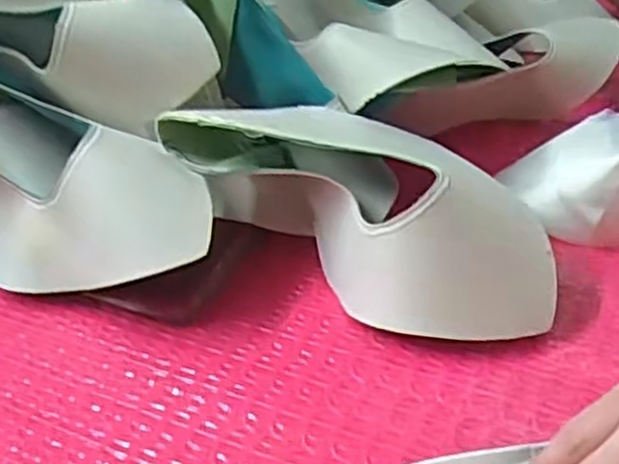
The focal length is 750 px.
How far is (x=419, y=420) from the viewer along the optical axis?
1.200 feet

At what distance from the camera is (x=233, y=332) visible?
43.5 cm

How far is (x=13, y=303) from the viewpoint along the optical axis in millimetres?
467

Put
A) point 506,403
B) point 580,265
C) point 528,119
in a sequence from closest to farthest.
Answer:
point 506,403, point 580,265, point 528,119

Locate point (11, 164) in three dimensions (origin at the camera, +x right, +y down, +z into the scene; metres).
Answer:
(-0.196, -0.045, 0.504)

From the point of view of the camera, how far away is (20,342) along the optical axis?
440mm

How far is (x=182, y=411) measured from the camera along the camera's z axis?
15.08 inches

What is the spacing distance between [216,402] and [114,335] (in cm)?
8.9

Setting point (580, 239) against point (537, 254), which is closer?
point (537, 254)

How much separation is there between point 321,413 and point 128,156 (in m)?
0.188

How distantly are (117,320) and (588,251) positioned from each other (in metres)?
0.294

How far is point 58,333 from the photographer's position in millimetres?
444

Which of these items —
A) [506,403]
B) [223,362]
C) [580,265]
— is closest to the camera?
[506,403]

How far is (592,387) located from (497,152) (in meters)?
0.300

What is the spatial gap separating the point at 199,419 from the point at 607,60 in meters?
0.461

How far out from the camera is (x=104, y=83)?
0.473 metres

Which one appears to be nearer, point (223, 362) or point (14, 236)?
point (223, 362)

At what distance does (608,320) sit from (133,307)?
0.273 meters

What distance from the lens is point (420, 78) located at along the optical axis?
1.569 feet

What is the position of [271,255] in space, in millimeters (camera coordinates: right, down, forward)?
(-24, 15, 485)

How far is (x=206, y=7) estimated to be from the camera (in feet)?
1.781

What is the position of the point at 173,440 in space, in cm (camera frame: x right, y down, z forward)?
(-6.5, 10.1, 36.7)
